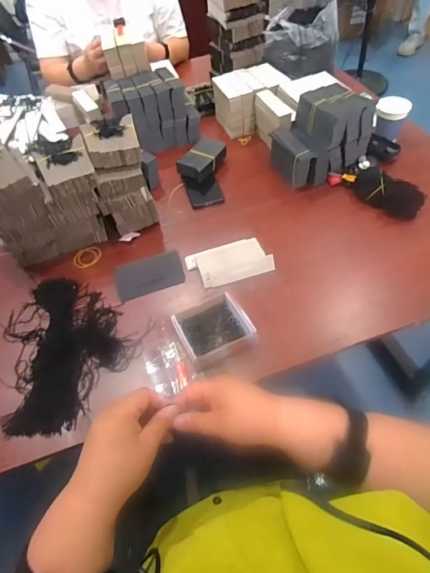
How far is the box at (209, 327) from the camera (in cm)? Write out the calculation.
Edge pixels: (183, 348), (247, 315)
Physical span ≈ 12.2 cm
Span in pixels = √((247 − 183)² + (348 − 315)²) = 72 px
Focal length ≈ 370 px
Depth = focal length × physical span ÷ span in pixels = 370 × 12.2 ÷ 72 = 62.7 cm
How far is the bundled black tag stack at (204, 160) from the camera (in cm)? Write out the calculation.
Edge pixels: (182, 176), (220, 140)
Physical span ≈ 12.9 cm
Span in pixels = √((220 − 182)² + (176 − 140)²) = 52 px
Depth = focal length × physical span ÷ span in pixels = 370 × 12.9 ÷ 52 = 91.8 cm
